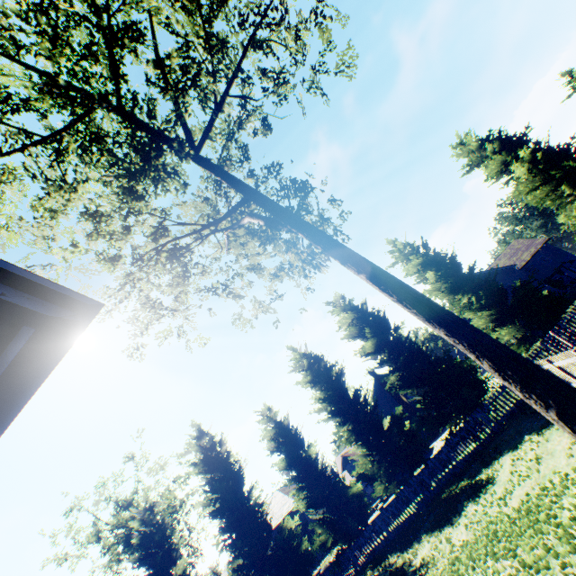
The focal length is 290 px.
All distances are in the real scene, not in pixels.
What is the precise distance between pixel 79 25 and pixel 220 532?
2542 centimetres

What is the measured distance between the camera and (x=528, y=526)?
236 inches

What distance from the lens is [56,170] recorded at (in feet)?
44.1

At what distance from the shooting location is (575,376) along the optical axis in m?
8.63

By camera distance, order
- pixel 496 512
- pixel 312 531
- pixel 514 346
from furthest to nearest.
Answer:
pixel 312 531
pixel 514 346
pixel 496 512

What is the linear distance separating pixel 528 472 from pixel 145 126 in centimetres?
1616

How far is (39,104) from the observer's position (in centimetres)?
899

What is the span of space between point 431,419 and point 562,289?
4313 centimetres

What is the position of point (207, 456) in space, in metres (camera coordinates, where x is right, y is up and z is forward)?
(-6.06, -12.70, 21.67)

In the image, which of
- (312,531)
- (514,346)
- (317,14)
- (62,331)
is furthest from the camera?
(312,531)

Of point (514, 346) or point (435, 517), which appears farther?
point (514, 346)

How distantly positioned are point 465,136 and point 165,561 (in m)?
38.5

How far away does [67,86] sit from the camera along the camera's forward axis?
26.6 ft

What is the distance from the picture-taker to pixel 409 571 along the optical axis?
9.59 meters

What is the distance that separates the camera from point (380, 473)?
1664cm

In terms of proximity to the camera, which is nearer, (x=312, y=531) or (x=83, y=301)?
(x=83, y=301)

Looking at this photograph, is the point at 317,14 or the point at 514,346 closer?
the point at 317,14

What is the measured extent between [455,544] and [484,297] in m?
13.6

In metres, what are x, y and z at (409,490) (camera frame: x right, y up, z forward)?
(6.25, -10.42, 14.86)

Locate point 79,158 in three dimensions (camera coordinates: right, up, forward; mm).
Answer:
(-7788, 4828, 10766)

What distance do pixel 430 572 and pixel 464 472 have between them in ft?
21.5

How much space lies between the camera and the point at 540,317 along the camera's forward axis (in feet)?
51.4

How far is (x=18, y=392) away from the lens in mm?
1736
